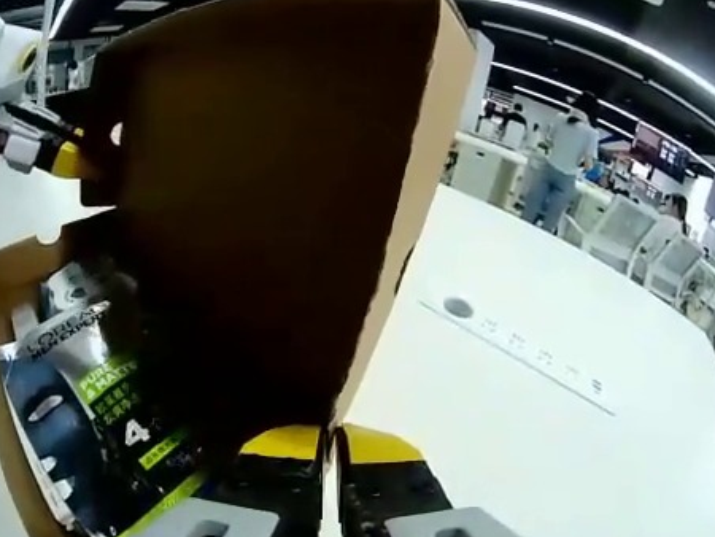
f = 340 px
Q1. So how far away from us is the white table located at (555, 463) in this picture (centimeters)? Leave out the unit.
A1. 22.4

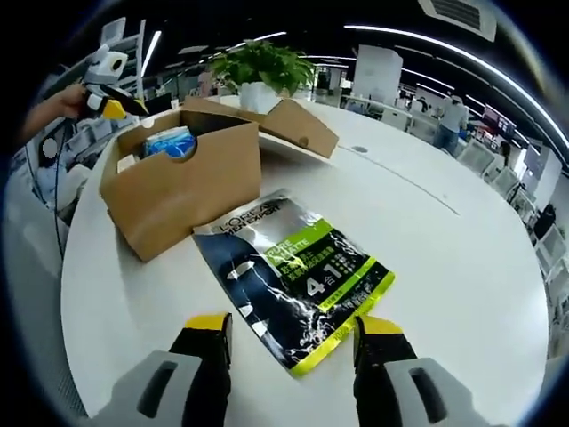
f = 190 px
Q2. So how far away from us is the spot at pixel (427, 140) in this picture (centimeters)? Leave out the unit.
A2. 215.2

